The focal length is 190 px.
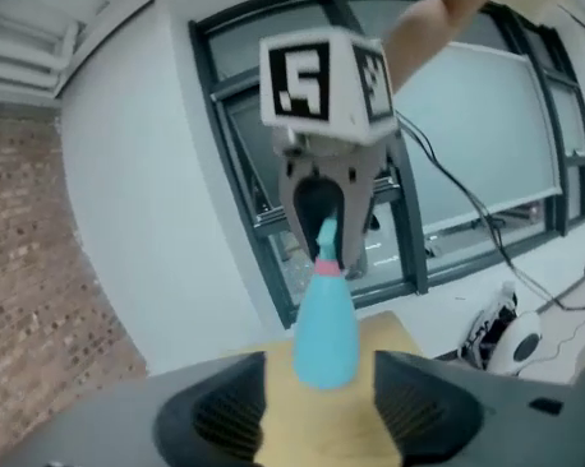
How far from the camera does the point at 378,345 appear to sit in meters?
0.400

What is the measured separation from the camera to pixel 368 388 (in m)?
0.299

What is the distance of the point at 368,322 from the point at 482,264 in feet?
4.125

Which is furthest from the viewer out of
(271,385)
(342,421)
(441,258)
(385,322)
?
(441,258)

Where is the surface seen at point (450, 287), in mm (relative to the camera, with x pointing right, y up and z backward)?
(1021, -332, -975)

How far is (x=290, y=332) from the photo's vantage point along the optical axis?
1168 millimetres

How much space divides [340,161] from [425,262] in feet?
3.726

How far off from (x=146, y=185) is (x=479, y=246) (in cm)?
236.1

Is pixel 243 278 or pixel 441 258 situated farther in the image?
pixel 441 258

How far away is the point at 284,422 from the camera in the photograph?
0.287 m

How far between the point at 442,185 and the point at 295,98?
1.295 m

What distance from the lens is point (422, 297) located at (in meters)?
1.003

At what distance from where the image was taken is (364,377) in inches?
12.94

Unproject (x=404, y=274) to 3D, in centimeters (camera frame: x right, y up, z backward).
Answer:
(77.9, -28.0, -118.9)

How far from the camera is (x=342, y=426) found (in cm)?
24.1

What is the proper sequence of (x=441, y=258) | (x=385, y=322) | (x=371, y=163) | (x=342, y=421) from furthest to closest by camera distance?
1. (x=441, y=258)
2. (x=385, y=322)
3. (x=342, y=421)
4. (x=371, y=163)

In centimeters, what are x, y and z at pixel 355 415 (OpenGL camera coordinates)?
(11.0, -33.9, -25.4)

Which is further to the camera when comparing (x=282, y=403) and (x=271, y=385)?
(x=271, y=385)

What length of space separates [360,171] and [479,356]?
1302 mm

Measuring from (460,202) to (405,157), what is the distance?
0.544 metres

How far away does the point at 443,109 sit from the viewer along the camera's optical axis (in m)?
0.907

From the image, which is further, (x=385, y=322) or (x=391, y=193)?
(x=391, y=193)

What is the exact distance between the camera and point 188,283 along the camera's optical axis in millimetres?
935
